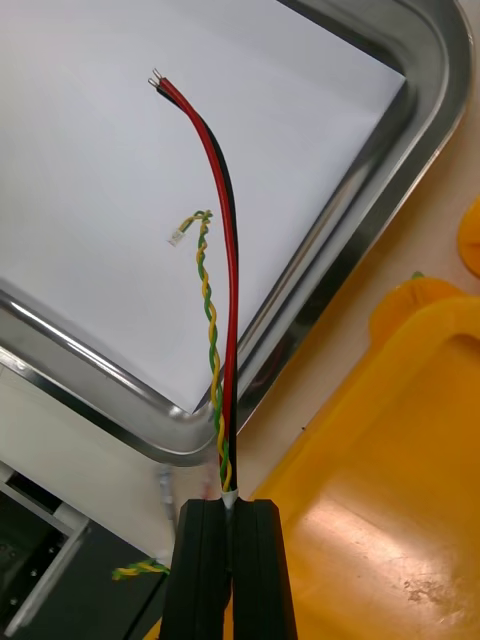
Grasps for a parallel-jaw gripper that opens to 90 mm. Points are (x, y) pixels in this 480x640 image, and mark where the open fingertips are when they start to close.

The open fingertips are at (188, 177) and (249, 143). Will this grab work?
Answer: Yes

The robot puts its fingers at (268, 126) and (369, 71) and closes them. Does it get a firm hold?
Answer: No

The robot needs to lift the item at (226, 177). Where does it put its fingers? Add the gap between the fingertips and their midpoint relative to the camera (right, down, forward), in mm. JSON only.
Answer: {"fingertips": [[193, 174], [242, 145]], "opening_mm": 29, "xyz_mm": [-7, -80, 198]}

